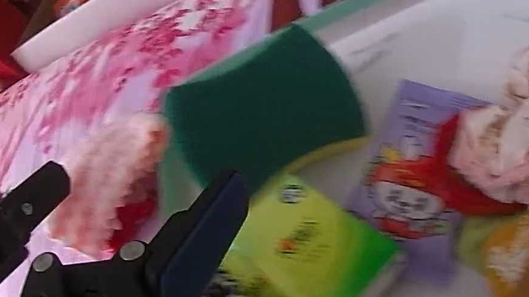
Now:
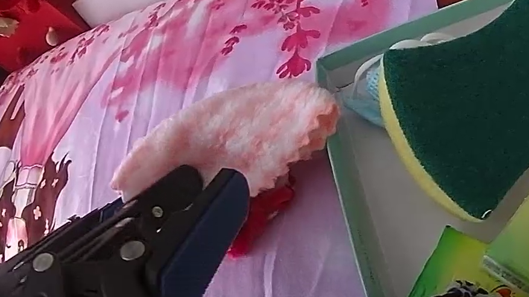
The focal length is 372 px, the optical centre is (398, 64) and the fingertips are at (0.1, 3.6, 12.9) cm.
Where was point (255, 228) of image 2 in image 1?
[129, 232]
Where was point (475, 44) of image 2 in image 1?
[237, 76]
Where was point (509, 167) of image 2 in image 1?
[253, 177]
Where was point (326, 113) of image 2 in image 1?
[158, 130]
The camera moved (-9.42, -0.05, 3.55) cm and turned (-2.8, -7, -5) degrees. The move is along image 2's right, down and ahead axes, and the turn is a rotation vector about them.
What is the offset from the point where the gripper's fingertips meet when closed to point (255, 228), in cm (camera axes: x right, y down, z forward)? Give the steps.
Same point in image 1: (129, 232)
Lens distortion: too large to triangulate
Depth ≈ 17.3 cm
Right of the camera ≈ -7.6 cm
Down from the camera ≈ 8.7 cm
From the fingertips = (right, down, depth) - fingertips = (-7.6, 8.7, 17.3) - (0.1, 3.6, 12.9) = (-7.7, 5.1, 4.4) cm
Between the fingers? no
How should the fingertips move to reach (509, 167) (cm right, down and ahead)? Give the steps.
Same point in image 1: (253, 177)
Lens distortion: too large to triangulate
Depth ≈ 13.2 cm
Right of the camera ≈ 4.2 cm
Down from the camera ≈ 3.9 cm
From the fingertips = (right, down, depth) - fingertips = (4.2, 3.9, 13.2) - (0.1, 3.6, 12.9) = (4.1, 0.3, 0.3) cm
Between the fingers? maybe
